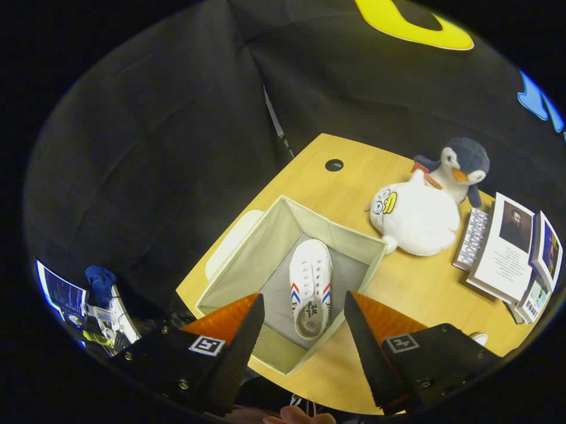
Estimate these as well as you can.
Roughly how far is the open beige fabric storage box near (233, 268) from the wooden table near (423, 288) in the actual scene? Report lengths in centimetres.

37.0 cm.

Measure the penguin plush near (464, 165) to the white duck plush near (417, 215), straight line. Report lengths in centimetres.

14.7 cm.

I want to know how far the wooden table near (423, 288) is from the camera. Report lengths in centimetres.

28.8 cm.

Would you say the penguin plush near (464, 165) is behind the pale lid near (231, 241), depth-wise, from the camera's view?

No.

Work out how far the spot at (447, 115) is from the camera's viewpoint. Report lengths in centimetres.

30.3 cm.

